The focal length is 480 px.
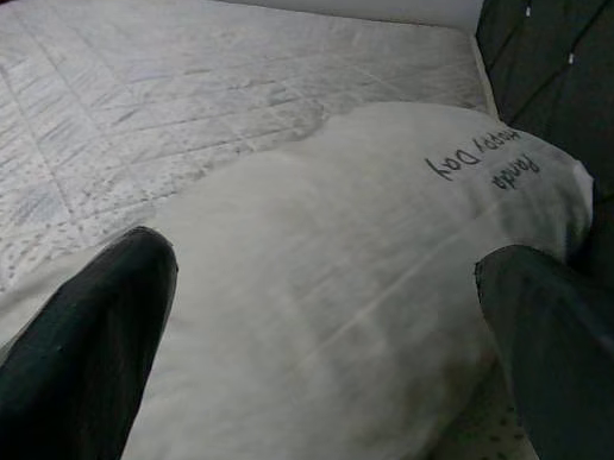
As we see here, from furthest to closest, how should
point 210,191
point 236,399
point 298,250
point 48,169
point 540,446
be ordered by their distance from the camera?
point 48,169 → point 210,191 → point 298,250 → point 236,399 → point 540,446

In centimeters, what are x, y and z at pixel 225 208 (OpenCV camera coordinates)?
(-6.6, -1.7, 39.3)

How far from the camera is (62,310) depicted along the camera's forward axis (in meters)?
0.068

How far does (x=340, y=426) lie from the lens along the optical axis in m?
0.279

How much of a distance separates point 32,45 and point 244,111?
532 mm

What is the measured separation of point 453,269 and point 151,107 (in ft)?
2.165

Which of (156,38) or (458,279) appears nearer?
(458,279)

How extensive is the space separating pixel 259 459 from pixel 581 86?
0.569m

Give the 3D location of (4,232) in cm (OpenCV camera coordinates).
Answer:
(-36.6, 0.3, 57.3)

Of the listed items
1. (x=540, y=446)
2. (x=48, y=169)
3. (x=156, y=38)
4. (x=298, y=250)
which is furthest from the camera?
(x=156, y=38)

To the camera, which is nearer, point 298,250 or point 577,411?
point 577,411

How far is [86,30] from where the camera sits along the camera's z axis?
1106mm

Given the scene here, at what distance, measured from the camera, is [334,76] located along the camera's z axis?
3.287 feet

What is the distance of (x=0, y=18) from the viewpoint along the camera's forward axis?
113.5 centimetres

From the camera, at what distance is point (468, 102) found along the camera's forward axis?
0.945m

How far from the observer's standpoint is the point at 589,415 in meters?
0.072

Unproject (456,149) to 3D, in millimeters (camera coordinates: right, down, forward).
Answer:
(138, -75, 460)

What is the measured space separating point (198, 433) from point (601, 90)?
0.544 metres

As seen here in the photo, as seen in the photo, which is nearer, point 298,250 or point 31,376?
point 31,376

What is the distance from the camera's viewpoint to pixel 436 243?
373 millimetres

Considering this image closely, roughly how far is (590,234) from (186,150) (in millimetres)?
547

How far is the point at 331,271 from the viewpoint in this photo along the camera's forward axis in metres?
0.336

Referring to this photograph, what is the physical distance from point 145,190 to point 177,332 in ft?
1.289
